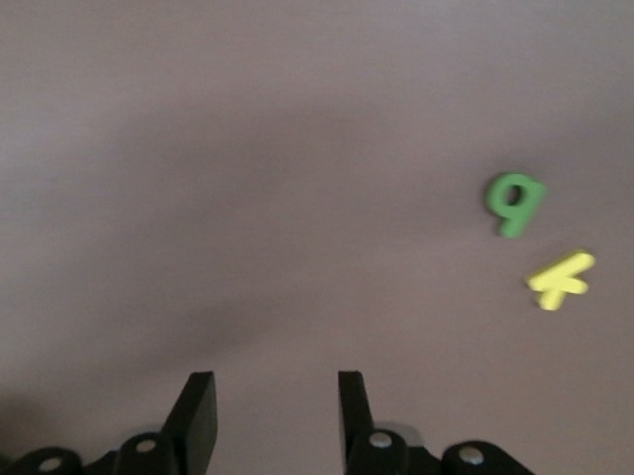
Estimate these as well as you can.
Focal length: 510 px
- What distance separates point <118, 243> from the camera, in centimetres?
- 28.4 centimetres.
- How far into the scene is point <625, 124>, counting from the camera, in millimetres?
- 260 millimetres.
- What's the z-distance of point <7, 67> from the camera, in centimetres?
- 25.3 centimetres.
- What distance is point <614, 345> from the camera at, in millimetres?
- 301 millimetres.
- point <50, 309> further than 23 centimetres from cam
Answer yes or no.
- Yes.
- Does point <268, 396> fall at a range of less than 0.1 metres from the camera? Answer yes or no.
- No.
